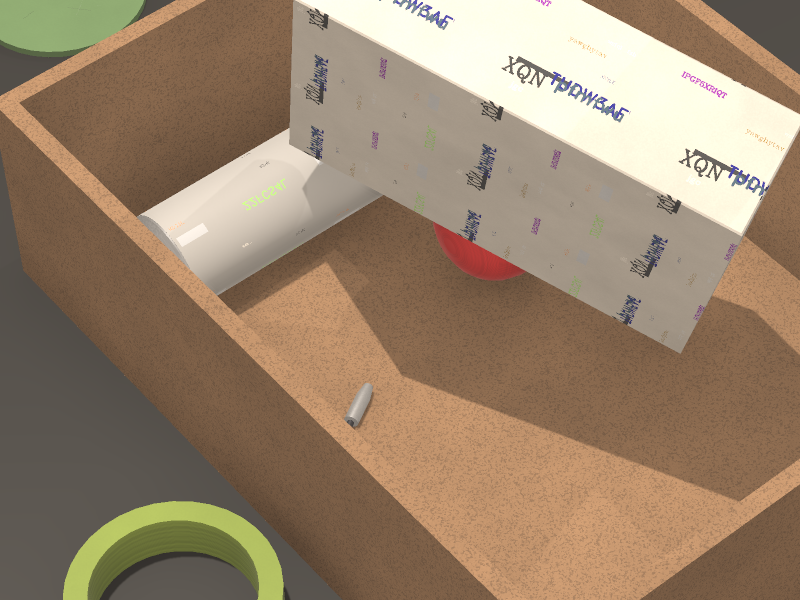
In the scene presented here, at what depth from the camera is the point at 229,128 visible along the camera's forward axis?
1343mm

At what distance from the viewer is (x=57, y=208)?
1.229m

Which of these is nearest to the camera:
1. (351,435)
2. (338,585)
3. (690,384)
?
(351,435)

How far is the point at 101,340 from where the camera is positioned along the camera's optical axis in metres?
1.275

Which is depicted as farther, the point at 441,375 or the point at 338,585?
the point at 441,375

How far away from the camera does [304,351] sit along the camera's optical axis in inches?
50.30

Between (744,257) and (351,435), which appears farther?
(744,257)

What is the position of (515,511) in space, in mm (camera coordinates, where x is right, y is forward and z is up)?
(53, 1213, -98)

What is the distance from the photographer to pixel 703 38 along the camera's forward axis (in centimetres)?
126.2

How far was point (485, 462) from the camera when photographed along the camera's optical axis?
1.232m

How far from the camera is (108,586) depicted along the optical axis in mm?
1193

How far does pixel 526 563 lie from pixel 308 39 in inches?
10.17

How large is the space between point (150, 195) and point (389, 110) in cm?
21.5

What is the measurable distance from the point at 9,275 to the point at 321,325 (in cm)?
16.2

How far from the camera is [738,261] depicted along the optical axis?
51.61 inches

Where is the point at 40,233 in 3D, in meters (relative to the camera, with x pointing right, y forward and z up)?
(-0.173, 1.268, 0.032)

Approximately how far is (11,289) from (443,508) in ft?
0.838
